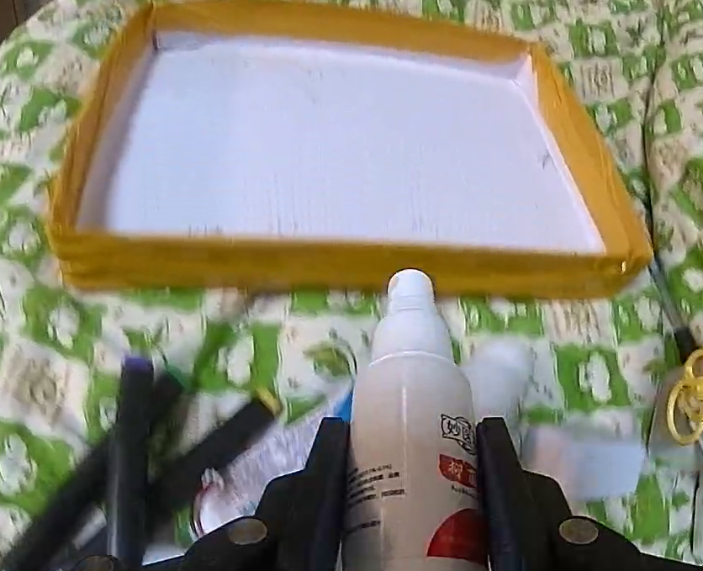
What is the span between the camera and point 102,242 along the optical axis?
0.678ft

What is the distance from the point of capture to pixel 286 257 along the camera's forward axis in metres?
0.227

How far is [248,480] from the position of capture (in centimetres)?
19.0

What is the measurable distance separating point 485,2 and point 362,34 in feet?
0.456

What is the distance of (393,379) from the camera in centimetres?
11.7

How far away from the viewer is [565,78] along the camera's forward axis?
390 mm

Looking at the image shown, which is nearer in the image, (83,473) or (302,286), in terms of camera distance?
(83,473)

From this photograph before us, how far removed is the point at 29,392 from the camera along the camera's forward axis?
7.74 inches

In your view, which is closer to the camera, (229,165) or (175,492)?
(175,492)

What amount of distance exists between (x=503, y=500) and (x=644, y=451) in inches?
7.35

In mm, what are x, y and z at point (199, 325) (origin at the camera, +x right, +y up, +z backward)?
(-71, -18, -233)

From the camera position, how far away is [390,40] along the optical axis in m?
0.374

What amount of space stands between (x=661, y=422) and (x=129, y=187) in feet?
1.022

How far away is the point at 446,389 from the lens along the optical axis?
0.113 meters

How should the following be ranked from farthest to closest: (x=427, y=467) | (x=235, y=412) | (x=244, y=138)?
1. (x=244, y=138)
2. (x=235, y=412)
3. (x=427, y=467)

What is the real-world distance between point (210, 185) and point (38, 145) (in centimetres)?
13.1

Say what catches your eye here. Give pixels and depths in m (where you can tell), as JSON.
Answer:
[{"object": "white plastic bottle", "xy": [412, 421], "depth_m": 0.105}, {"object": "clear container", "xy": [584, 459]}, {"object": "yellow chain", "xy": [698, 396]}, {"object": "shallow yellow-rimmed tray", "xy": [353, 266], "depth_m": 0.234}]

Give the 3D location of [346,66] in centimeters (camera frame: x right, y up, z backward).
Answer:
(-0.6, 16.6, -37.0)
